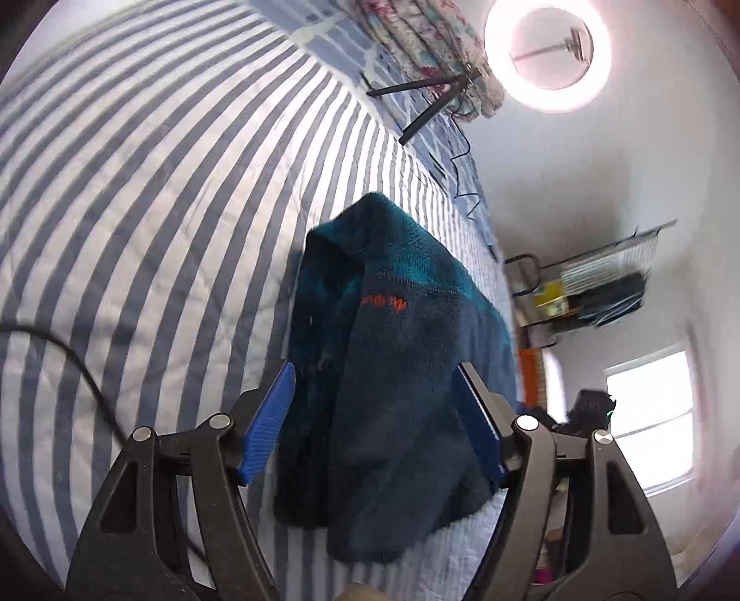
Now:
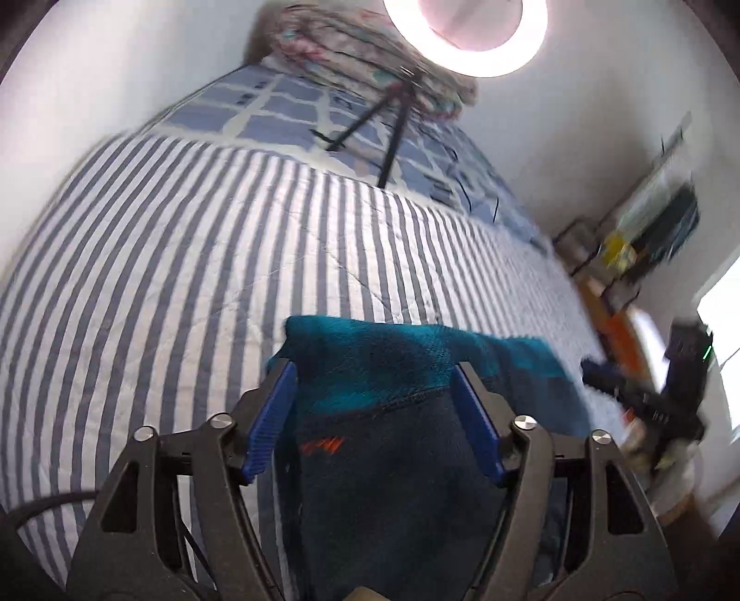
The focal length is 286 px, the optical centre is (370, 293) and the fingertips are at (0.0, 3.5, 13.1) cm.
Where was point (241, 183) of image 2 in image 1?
[307, 83]
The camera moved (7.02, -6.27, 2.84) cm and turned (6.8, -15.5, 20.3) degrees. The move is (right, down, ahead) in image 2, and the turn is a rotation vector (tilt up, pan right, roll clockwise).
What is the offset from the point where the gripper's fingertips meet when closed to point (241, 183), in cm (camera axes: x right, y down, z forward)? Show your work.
Same point in image 1: (307, 83)
Lens distortion: too large to triangulate
Depth by eye ≈ 27.2 cm
Right of the camera ≈ -14.0 cm
Down from the camera ≈ -12.0 cm
From the fingertips = (right, down, depth) - fingertips = (-14.0, -12.0, 27.2) - (0.0, 3.5, 13.1) = (-14.0, -15.5, 14.1) cm
Would closing now pinch that exact spot? no
